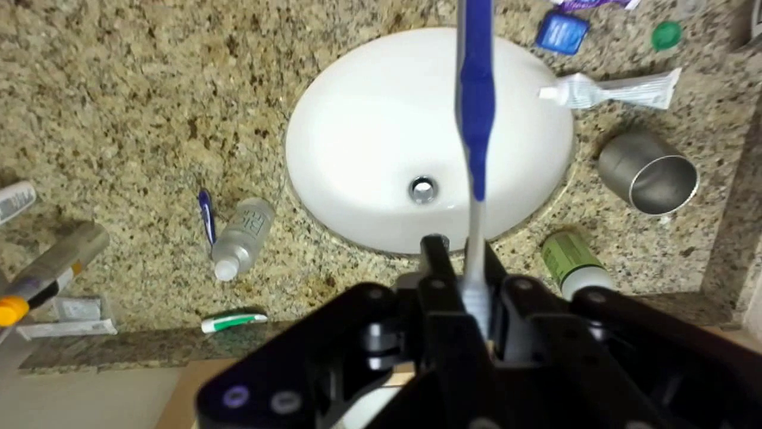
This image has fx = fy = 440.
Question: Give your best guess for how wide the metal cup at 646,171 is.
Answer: 8.4 cm

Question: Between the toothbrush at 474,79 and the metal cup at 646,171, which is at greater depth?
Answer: The metal cup

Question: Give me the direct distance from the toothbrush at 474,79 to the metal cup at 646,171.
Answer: 53.5 cm

